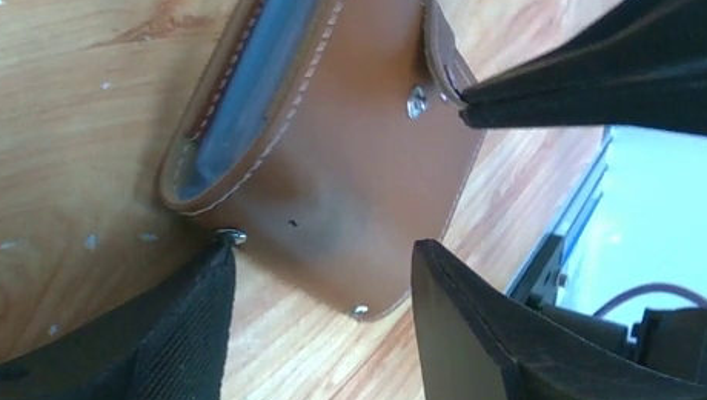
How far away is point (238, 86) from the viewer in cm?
13.2

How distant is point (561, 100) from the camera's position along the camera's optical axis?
148mm

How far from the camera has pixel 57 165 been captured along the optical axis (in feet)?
0.350

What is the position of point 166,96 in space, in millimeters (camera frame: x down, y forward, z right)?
(-20, 125, -36)

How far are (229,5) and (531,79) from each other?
0.069m

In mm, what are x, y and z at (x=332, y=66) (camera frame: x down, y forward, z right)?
(-27, 134, -4)

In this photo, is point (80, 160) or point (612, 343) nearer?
point (80, 160)

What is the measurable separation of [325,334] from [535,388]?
14.0 cm

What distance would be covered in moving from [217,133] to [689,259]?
2.186 ft

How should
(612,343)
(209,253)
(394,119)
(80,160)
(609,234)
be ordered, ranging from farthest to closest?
(609,234) > (612,343) > (394,119) > (209,253) > (80,160)

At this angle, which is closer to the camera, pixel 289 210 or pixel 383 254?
pixel 289 210

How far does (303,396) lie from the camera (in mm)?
203

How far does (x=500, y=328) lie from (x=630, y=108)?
0.067 metres

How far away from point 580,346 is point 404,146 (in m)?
0.089

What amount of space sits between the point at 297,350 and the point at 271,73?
9.3 cm

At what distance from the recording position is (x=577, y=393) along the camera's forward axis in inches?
2.64

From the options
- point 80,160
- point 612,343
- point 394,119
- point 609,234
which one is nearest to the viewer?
point 80,160

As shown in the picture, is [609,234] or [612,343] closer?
[612,343]

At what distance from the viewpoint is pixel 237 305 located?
6.38 inches

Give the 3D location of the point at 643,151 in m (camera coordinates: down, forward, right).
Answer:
(-0.048, 0.664, 0.284)

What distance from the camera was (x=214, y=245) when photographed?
0.137 meters

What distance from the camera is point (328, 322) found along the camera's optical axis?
20.8 centimetres

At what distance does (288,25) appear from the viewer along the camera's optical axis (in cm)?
13.5
